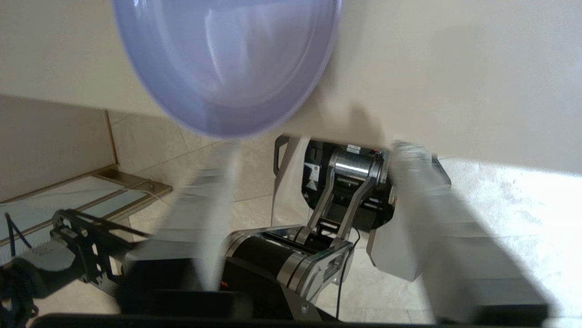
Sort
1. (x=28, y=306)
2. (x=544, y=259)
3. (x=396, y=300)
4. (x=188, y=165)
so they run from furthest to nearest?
(x=188, y=165), (x=396, y=300), (x=544, y=259), (x=28, y=306)

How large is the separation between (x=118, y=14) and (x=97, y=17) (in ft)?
0.217

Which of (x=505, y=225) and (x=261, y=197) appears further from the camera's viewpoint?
(x=261, y=197)

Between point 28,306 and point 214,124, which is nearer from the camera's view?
point 214,124

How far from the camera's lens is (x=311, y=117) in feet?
0.862

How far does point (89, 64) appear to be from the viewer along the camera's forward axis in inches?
11.97

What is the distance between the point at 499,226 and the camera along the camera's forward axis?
0.996 m

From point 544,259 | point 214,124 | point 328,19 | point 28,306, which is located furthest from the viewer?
point 544,259

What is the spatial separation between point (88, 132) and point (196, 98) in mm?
1742

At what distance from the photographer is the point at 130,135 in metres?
1.755

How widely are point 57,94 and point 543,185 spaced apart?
47.39 inches

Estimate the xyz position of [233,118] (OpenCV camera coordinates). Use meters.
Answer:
(-0.052, -0.041, 0.251)

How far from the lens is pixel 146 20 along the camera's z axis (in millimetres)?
245

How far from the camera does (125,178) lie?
1.717m

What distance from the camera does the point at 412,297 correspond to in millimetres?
1211

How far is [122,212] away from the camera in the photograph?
1487mm

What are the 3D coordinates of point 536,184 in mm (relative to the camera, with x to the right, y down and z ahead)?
(760, 55, 906)

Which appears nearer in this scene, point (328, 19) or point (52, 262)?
point (328, 19)

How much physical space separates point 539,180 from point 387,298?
73.6 centimetres

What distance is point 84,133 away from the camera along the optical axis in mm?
1610

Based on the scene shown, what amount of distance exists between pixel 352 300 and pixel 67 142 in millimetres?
1677

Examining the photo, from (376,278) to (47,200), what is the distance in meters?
1.656

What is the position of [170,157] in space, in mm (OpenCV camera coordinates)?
(-688, -50, 1622)
